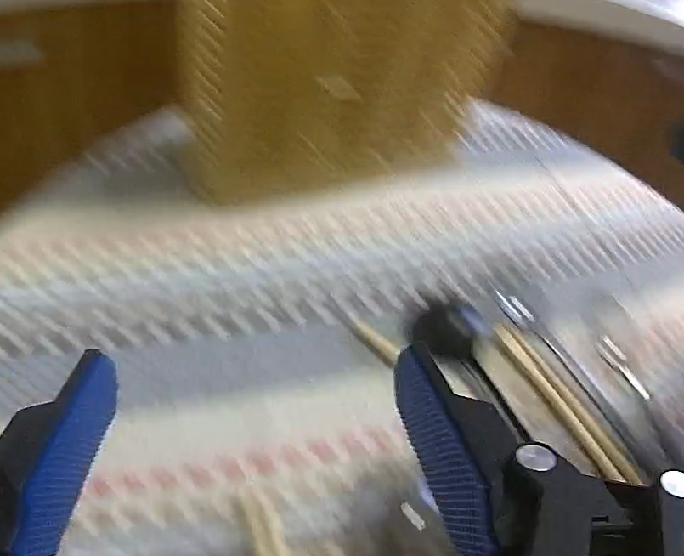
<question>How far from the camera would you say the yellow slotted utensil basket at (x=335, y=62) is? Reply in plain English.</question>
<answer>The camera is 0.231 m from the yellow slotted utensil basket at (x=335, y=62).</answer>
<question>Which of pixel (x=104, y=272) or pixel (x=175, y=26) is the shorter distance from the camera? Reply in plain English.</question>
<answer>Pixel (x=104, y=272) is nearer the lens.</answer>
<question>Is the separation between pixel (x=302, y=251) and the camera under 0.63 m? Return a boolean.</question>
<answer>True</answer>
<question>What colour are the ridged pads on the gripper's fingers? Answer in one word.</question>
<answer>Blue</answer>
<question>Can you tell me whether pixel (x=241, y=11) or the black spoon at (x=445, y=326) is closer to the camera? Reply in plain English.</question>
<answer>Pixel (x=241, y=11) is closer to the camera.</answer>
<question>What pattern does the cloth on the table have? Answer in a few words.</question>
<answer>Stripes with rows of dashes</answer>
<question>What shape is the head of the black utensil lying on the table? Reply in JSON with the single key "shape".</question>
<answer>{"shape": "rounded"}</answer>
